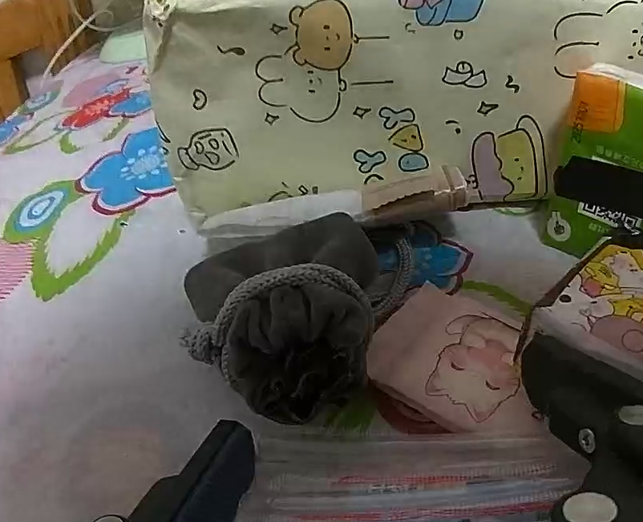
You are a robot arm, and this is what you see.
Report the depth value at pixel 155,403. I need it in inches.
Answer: 5.7in.
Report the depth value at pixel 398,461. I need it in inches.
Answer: 4.4in.
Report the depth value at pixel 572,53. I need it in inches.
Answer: 5.9in.
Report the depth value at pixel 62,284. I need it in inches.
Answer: 7.8in.
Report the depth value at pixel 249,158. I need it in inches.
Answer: 7.0in.
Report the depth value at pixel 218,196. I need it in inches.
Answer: 7.5in.
